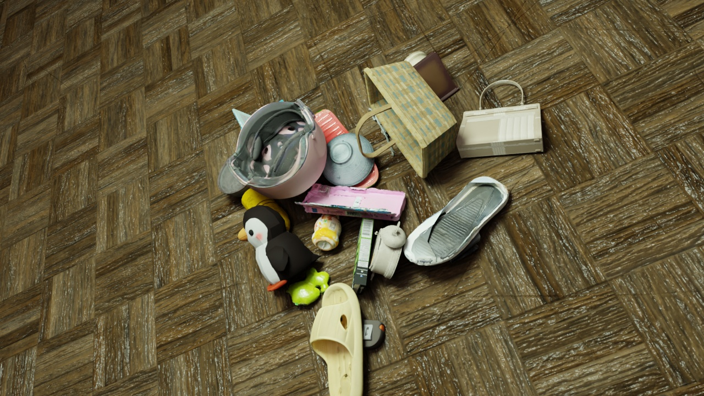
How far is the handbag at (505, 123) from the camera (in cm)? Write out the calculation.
Opposite edges: (456, 137), (542, 137)
True size ≈ 19.4 cm
Size in the image = 542 - 456 = 86 px
Focal length ≈ 500 px
Distance from the camera = focal length × true size / size in the image = 500 × 19.4 / 86 = 112.8 cm
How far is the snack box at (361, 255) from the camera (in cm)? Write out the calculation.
Opposite edges: (367, 218), (359, 292)
True size ≈ 16.1 cm
Size in the image = √((367 - 359)² + (292 - 218)²) = 74 px
Distance from the camera = focal length × true size / size in the image = 500 × 16.1 / 74 = 108.8 cm
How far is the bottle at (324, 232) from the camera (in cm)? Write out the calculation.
Opposite edges: (326, 214), (326, 251)
True size ≈ 8.6 cm
Size in the image = 251 - 214 = 37 px
Distance from the camera = focal length × true size / size in the image = 500 × 8.6 / 37 = 116.2 cm
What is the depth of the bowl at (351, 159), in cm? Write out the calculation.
Opposite edges: (348, 132), (348, 186)
True size ≈ 12.7 cm
Size in the image = 186 - 132 = 54 px
Distance from the camera = focal length × true size / size in the image = 500 × 12.7 / 54 = 117.6 cm
